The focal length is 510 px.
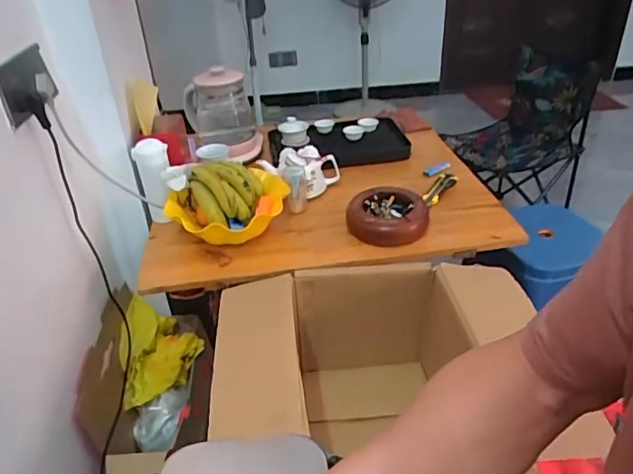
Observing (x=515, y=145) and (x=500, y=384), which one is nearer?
(x=500, y=384)

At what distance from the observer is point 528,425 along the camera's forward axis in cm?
39.4

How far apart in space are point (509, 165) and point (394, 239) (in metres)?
1.053

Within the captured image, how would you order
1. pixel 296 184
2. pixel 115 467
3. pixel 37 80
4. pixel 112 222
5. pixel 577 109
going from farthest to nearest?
pixel 577 109
pixel 296 184
pixel 112 222
pixel 115 467
pixel 37 80

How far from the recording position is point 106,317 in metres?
1.064

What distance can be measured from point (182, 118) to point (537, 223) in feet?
3.040

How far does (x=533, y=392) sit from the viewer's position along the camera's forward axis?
15.57 inches

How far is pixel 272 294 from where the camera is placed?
89.0 cm

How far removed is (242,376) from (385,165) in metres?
0.788

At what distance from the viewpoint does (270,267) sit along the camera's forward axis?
3.216 feet

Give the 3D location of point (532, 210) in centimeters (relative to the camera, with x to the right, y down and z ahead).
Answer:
(59.3, -7.3, 141.2)

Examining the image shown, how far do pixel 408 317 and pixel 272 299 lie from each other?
274 millimetres

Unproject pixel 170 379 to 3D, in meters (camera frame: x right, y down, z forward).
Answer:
(-0.320, 0.312, 1.127)

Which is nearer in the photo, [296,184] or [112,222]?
[112,222]

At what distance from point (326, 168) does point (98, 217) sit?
1.717ft

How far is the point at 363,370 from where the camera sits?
3.403 ft

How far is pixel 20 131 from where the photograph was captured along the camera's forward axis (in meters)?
0.793

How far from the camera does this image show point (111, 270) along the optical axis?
1118 mm

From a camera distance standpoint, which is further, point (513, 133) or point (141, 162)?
point (513, 133)

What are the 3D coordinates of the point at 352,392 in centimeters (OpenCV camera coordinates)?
(7.0, 30.2, 100.0)

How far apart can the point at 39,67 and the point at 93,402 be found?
0.652 m

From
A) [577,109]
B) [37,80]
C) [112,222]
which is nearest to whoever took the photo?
[37,80]

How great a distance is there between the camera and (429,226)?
1056 millimetres
